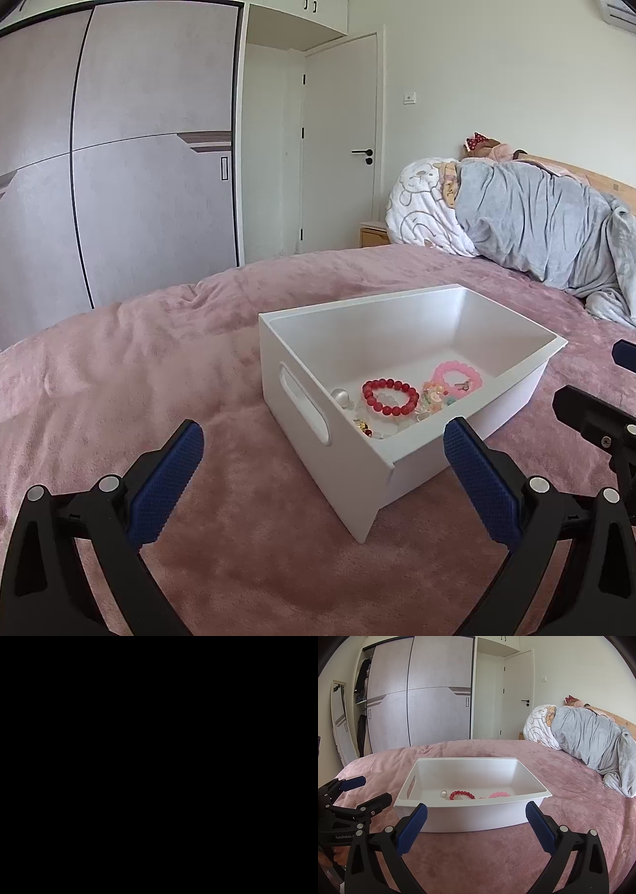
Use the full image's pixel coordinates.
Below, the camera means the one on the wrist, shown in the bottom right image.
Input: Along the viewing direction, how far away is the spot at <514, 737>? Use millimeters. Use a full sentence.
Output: In camera coordinates, the spot at <514, 737> has a depth of 2285 millimeters.
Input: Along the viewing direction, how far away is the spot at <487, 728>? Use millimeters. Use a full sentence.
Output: In camera coordinates, the spot at <487, 728> has a depth of 2587 millimeters.
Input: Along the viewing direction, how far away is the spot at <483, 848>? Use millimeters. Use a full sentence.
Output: In camera coordinates, the spot at <483, 848> has a depth of 198 millimeters.
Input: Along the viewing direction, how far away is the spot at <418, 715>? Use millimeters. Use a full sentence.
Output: In camera coordinates, the spot at <418, 715> has a depth of 1423 millimeters.
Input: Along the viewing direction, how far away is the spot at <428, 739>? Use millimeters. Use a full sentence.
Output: In camera coordinates, the spot at <428, 739> has a depth of 1635 millimeters.
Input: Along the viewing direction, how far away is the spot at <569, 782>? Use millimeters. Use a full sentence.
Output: In camera coordinates, the spot at <569, 782> has a depth of 432 millimeters.
